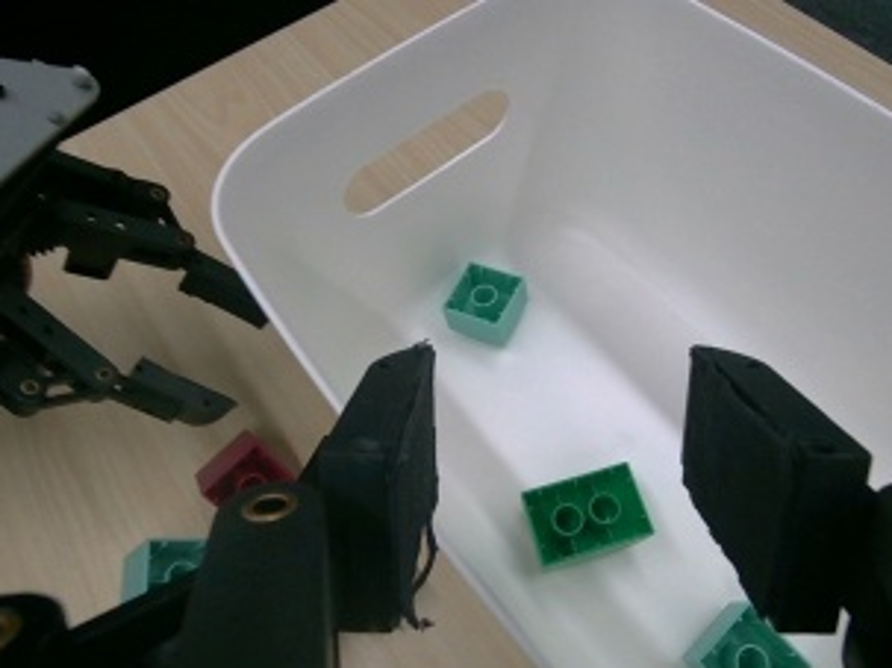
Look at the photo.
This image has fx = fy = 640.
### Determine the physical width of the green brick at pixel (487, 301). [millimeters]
36mm

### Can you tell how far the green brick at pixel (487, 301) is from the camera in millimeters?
327mm

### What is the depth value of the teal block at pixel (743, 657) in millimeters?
245mm

